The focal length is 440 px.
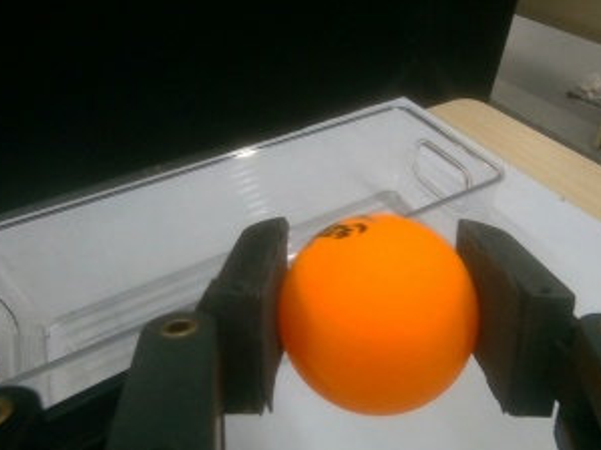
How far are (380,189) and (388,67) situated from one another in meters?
1.074

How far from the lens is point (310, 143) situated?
0.277m

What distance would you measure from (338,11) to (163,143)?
1.795ft

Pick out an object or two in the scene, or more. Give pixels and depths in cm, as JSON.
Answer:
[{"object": "glossy orange ball", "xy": [378, 314], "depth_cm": 6.8}]

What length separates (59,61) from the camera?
88.9cm

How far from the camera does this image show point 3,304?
0.220 meters

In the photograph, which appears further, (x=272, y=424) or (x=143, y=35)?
(x=143, y=35)

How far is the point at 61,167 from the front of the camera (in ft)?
3.482

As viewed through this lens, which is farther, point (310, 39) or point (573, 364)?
point (310, 39)

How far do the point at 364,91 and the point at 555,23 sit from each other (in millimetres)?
776

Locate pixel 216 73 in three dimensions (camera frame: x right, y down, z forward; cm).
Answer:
(-19.8, -36.0, 104.8)

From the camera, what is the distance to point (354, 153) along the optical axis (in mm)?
299

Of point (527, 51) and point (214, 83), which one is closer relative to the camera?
point (214, 83)

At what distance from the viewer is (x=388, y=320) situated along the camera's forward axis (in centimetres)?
6.8

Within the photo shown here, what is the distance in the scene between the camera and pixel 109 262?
0.857ft

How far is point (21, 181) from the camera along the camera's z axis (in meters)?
1.070

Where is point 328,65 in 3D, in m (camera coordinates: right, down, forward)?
(0.078, -0.435, 1.184)

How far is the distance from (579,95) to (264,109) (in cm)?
147.3
